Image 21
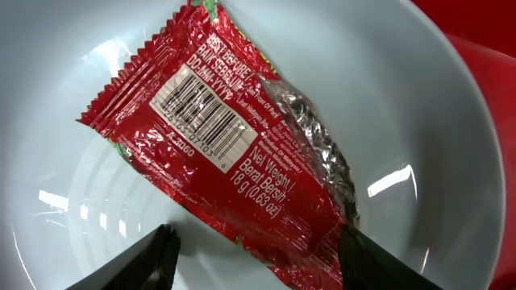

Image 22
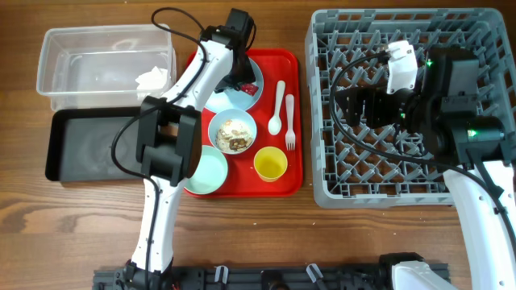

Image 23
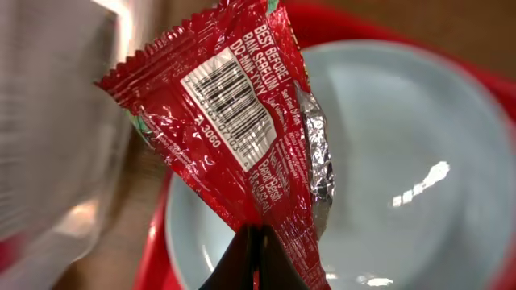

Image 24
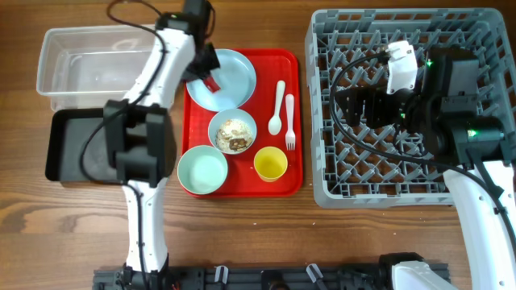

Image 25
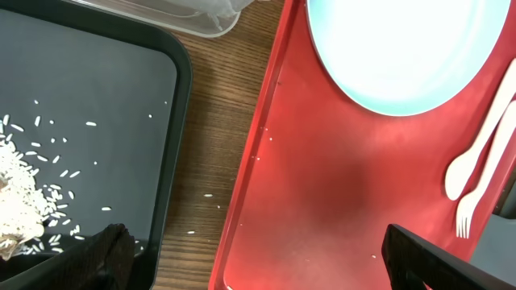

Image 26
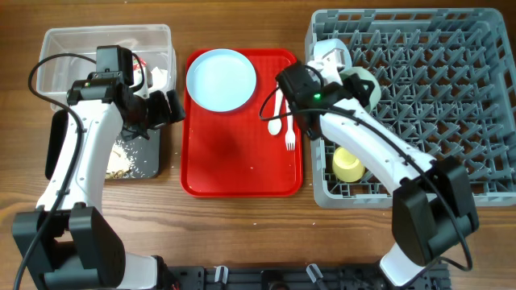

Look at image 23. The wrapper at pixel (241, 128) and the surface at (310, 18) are 6.7 cm apart.
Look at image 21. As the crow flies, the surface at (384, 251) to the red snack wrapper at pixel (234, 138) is 5.5 cm.
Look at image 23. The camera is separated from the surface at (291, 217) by 9.6 cm.
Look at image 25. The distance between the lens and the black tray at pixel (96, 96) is 17.9 cm.
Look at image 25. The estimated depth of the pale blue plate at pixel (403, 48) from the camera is 22.6 cm.
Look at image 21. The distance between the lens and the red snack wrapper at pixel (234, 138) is 8.6 cm.
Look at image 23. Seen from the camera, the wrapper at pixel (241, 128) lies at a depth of 8.7 cm.
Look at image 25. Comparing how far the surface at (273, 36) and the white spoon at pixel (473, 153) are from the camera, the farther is the white spoon at pixel (473, 153).
